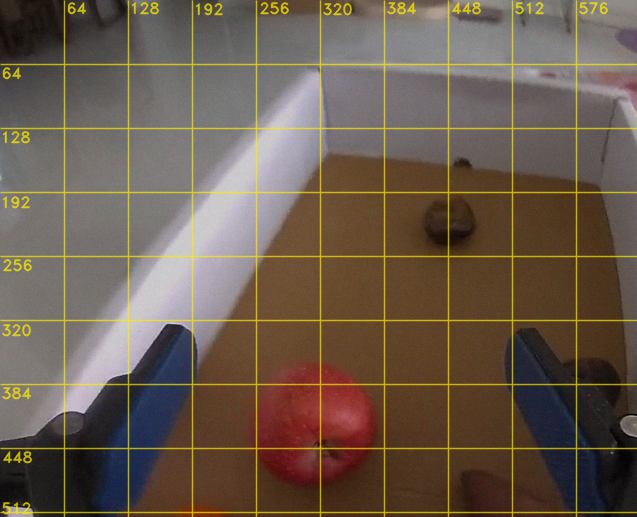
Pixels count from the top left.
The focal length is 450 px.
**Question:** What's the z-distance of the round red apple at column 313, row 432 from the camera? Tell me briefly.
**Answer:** I'd say 19.1 cm.

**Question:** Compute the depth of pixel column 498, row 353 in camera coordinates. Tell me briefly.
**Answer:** 27.8 cm from the camera.

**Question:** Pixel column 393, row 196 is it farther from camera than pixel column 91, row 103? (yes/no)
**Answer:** no

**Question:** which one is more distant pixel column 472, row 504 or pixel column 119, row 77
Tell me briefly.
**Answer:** That's pixel column 119, row 77.

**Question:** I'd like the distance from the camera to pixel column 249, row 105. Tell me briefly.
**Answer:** About 182.3 cm.

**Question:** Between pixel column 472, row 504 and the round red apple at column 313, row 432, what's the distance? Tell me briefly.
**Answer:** That's roughly 9.4 cm.

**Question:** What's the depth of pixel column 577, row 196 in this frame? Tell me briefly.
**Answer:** About 36.8 cm.

